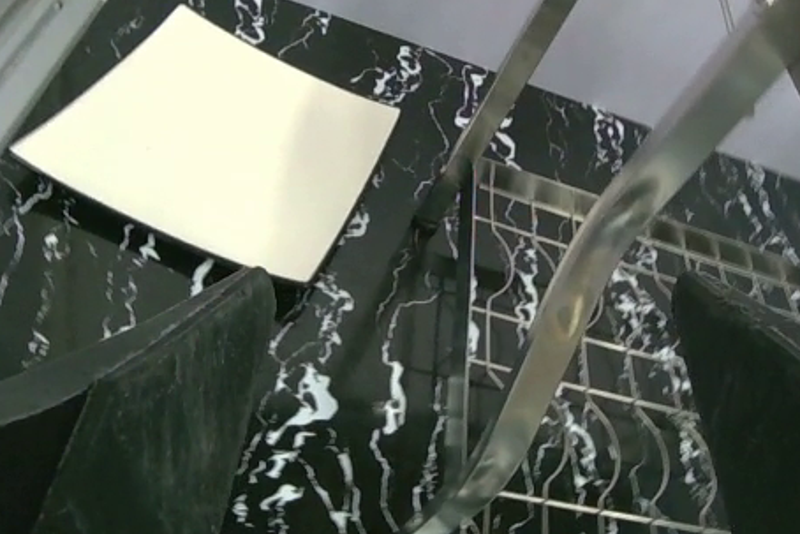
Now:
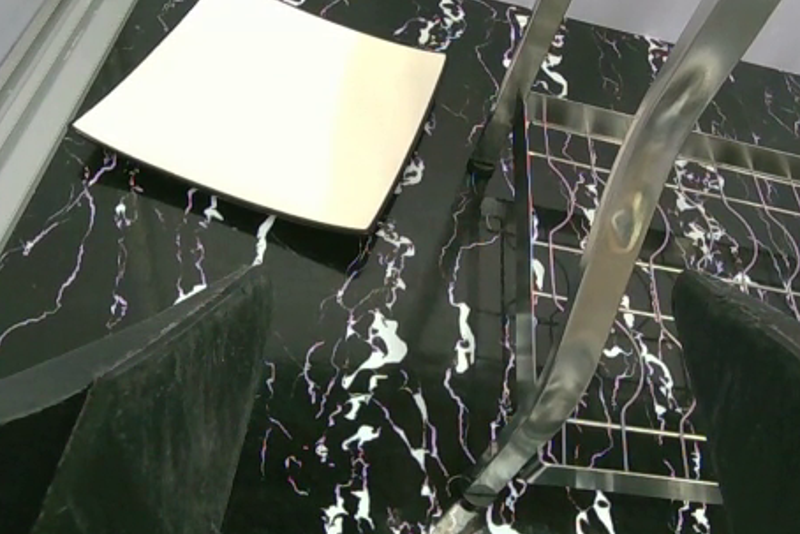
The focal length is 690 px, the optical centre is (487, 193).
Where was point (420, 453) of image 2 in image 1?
[340, 517]
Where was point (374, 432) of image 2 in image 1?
[296, 492]
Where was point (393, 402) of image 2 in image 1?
[318, 461]
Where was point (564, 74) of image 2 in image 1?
[513, 137]
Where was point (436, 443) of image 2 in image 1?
[358, 506]
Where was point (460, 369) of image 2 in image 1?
[388, 430]
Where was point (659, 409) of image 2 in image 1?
[580, 481]
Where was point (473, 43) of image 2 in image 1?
[427, 98]
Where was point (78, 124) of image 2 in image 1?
[14, 147]
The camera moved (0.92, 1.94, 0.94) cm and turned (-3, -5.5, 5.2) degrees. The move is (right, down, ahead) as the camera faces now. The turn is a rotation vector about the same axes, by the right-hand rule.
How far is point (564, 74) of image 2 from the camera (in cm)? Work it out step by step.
Same point in image 1: (513, 137)
Lens distortion: small
Without the rotation = (513, 137) rotated by (3, 5.5, -5.2) degrees = (573, 95)
Parallax in y = 95 - 74 = 21 px
Pixels from centre = 95 - 193 = -98 px
Depth = (focal length × move down - pixels from centre × move ahead) / parallax = (690 × 1.94 - (-98) × 0.94) / 21 = (1338.6 - (-92.12)) / 21 = 1430.72 / 21 = 68.1 cm
